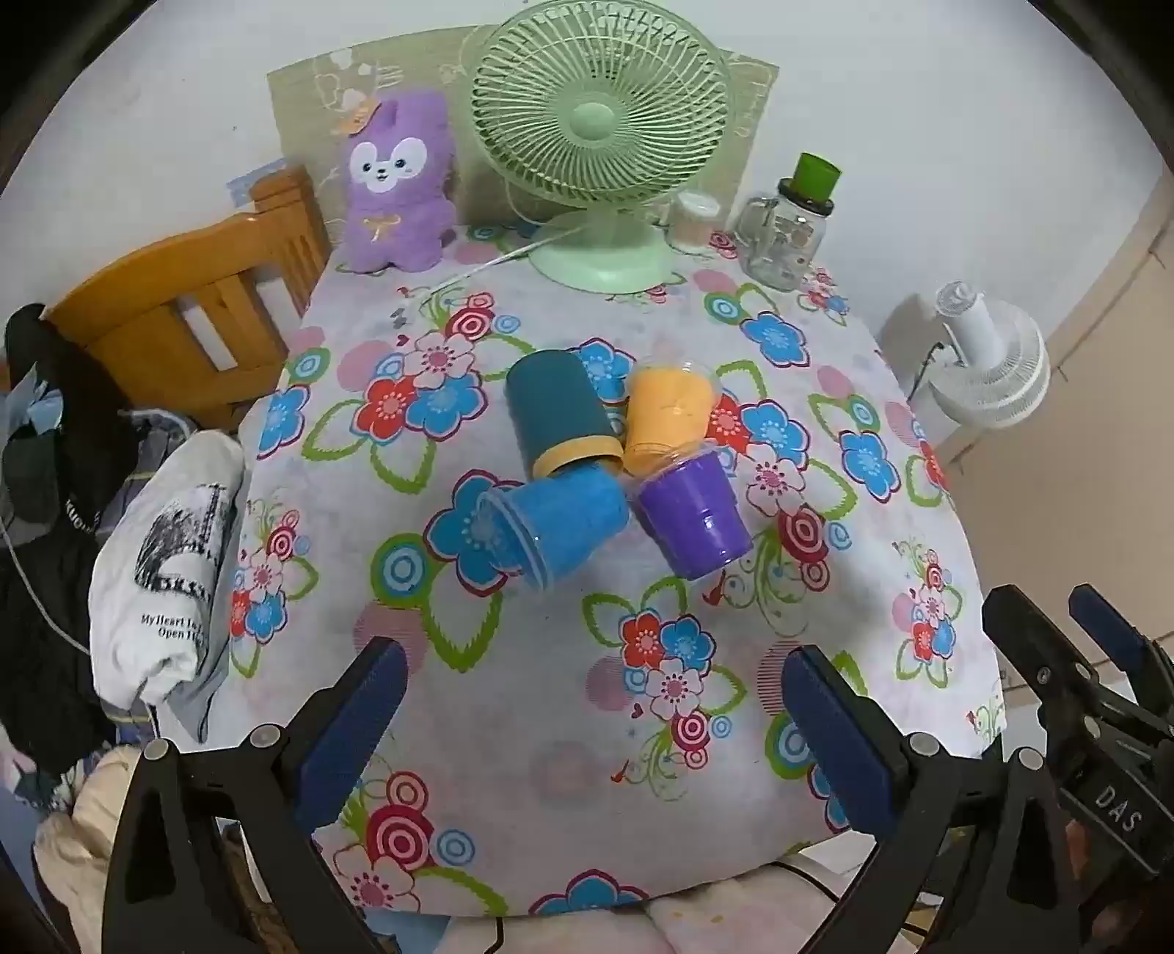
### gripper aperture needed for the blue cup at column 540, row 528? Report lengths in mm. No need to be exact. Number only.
60

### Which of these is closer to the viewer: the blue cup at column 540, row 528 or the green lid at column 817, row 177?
blue cup

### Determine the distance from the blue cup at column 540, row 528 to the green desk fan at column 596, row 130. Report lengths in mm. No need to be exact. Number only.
298

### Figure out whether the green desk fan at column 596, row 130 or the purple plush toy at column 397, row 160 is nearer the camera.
green desk fan

